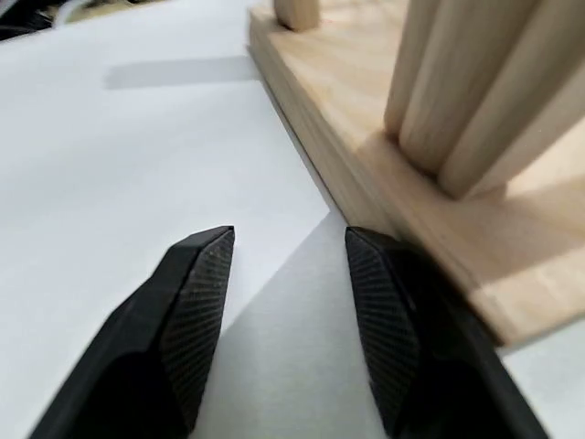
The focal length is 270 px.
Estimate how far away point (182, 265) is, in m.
0.07
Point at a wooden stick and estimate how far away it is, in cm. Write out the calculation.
Location: (297, 14)
Endpoints: (276, 16), (319, 16)
Size in pixels = 319 - 276 = 43 px
True size ≈ 2.3 cm
Distance from the camera = focal length × true size / size in pixels = 270 × 2.3 / 43 = 14.4 cm
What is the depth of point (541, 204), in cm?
7.4
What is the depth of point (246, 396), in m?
0.08
